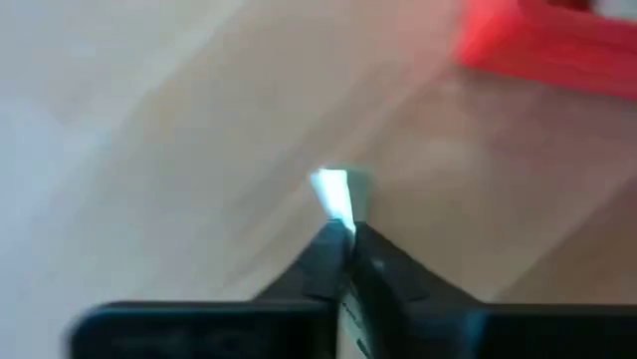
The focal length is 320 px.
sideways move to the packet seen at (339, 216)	left 0.4 cm
